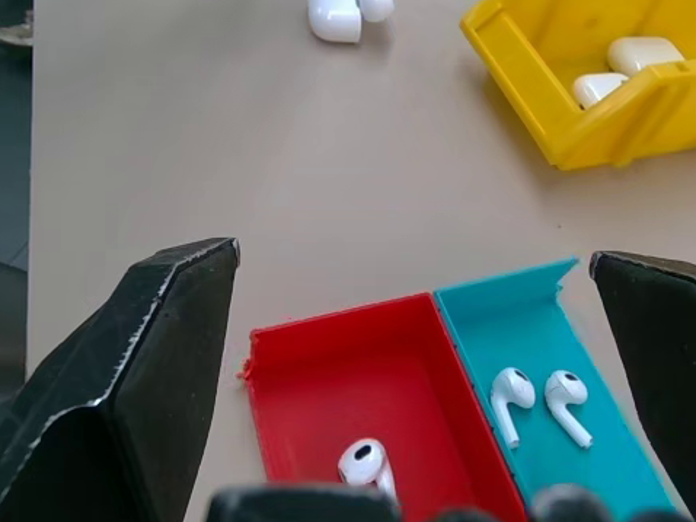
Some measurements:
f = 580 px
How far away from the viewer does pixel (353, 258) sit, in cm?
Depth: 26.6 centimetres.

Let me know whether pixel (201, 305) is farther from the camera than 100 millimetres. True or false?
false

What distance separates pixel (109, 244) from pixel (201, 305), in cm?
That's roughly 19.1 centimetres.

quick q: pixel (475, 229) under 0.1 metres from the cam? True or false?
false

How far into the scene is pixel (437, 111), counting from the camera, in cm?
Looks like 33.3 centimetres.

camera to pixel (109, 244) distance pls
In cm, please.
Its depth is about 25.4 centimetres.

